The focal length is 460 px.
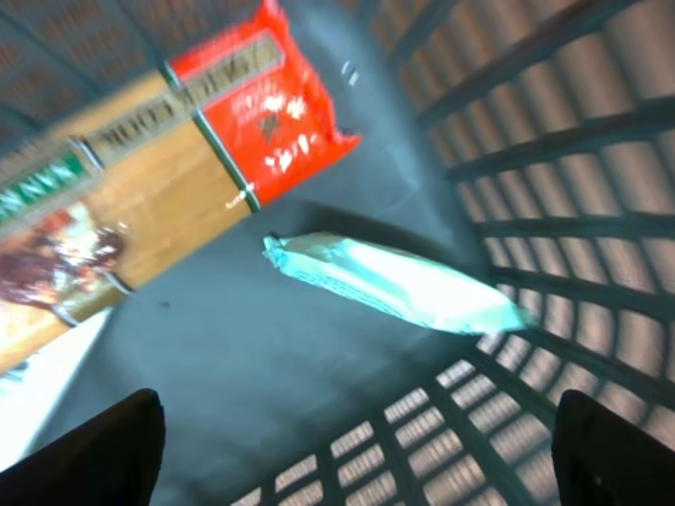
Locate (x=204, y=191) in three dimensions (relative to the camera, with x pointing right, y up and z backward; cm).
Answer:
(-6.8, 3.2, -23.8)

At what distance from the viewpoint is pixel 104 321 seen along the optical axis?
10.40 inches

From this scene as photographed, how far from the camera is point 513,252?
0.239 meters

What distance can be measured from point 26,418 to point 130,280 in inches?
3.87

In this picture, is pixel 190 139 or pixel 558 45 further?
pixel 190 139

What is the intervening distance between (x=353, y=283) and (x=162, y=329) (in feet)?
0.379

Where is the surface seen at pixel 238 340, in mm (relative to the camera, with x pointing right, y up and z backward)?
(-58, -52, -272)

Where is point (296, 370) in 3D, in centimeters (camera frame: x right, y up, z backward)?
(-2.5, -7.1, -27.6)

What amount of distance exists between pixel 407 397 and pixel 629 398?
0.383 feet

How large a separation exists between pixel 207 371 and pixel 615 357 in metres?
0.213

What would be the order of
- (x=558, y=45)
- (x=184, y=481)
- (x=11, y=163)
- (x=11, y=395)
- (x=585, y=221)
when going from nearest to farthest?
(x=558, y=45) < (x=585, y=221) < (x=11, y=163) < (x=11, y=395) < (x=184, y=481)

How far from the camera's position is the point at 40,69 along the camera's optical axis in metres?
0.222

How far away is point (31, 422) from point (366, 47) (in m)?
0.280

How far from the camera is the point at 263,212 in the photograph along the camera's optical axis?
0.269 m

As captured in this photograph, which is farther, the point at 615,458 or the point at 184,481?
the point at 184,481

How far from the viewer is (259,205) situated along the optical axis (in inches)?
9.76

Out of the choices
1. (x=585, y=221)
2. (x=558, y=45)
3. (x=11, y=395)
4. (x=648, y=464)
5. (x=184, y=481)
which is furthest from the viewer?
(x=184, y=481)

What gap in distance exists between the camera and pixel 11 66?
21.2 cm

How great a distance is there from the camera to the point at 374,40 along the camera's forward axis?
0.252 meters

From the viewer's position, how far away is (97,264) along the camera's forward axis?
22.5 centimetres

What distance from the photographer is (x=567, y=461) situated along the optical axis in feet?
0.257

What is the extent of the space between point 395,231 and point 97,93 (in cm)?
17.2

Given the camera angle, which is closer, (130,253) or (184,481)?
(130,253)
